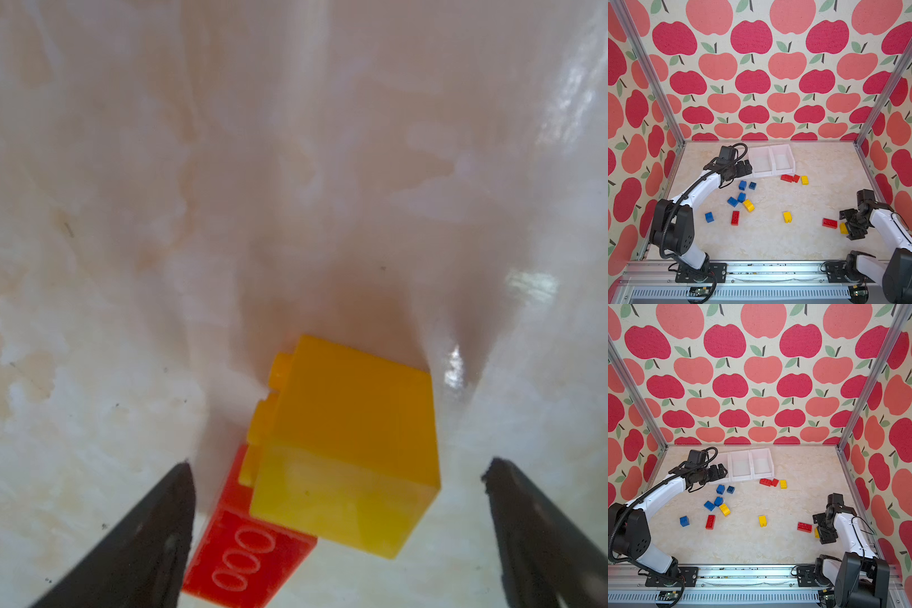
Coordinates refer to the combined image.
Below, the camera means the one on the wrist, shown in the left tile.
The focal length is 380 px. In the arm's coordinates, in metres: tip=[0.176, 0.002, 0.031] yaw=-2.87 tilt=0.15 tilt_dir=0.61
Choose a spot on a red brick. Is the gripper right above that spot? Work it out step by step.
Red brick: at (247, 553)
Where the gripper would land: (338, 489)
Error right in the image ≈ -0.031 m
Error up in the image ≈ -0.044 m
Image right, in the arm's axes = (cos(yaw), sin(yaw)) = (cos(-2.87), sin(-2.87)) = (-0.963, -0.268)
Image up, in the arm's axes = (-sin(yaw), cos(yaw)) = (0.268, -0.963)
Move = error right × image right + error up × image up = -0.031 × (-0.963, -0.268) + (-0.044) × (0.268, -0.963) = (0.018, 0.051) m
Goal = tip + move = (0.176, 0.002) + (0.018, 0.051) = (0.194, 0.053) m
Length of the move = √(0.018² + 0.051²) = 0.054 m
Lined up (within 0.02 m)? 0.054 ≥ 0.02, so no
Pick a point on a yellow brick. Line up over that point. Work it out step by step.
Yellow brick: at (352, 443)
Where the gripper would land: (338, 489)
Error right in the image ≈ 0.002 m
Error up in the image ≈ 0.020 m
Image right, in the arm's axes = (cos(yaw), sin(yaw)) = (cos(-2.87), sin(-2.87)) = (-0.963, -0.268)
Image up, in the arm's axes = (-sin(yaw), cos(yaw)) = (0.268, -0.963)
Move = error right × image right + error up × image up = 0.002 × (-0.963, -0.268) + 0.020 × (0.268, -0.963) = (0.003, -0.020) m
Goal = tip + move = (0.176, 0.002) + (0.003, -0.020) = (0.179, -0.018) m
Length of the move = √(0.003² + (-0.020)²) = 0.02022 m
Lined up already (within 0.02 m)? 0.02022 ≥ 0.02, so no
